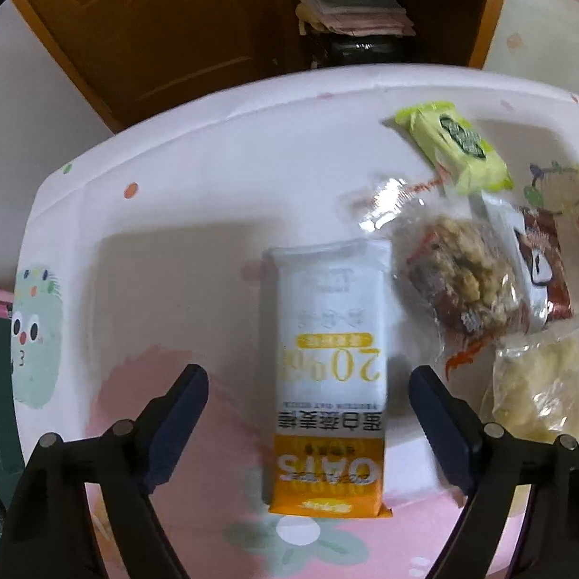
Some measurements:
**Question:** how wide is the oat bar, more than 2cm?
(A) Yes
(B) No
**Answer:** A

